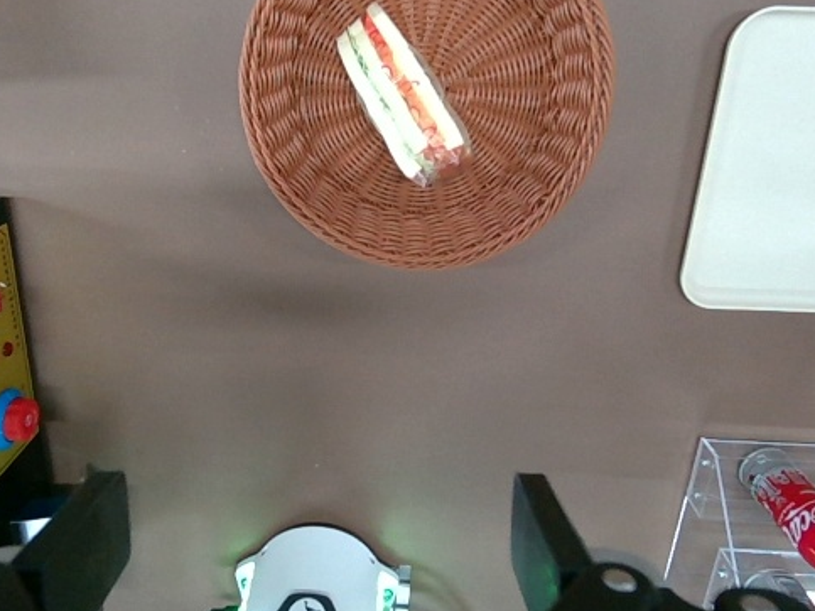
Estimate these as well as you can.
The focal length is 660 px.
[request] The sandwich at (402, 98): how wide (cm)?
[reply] Around 5.4 centimetres across.
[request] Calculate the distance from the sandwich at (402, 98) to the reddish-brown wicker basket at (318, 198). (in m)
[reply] The distance is about 0.129 metres.
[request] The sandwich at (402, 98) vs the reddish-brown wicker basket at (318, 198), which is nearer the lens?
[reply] The sandwich is closer.
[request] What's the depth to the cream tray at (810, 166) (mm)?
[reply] It's roughly 573 millimetres from the lens.
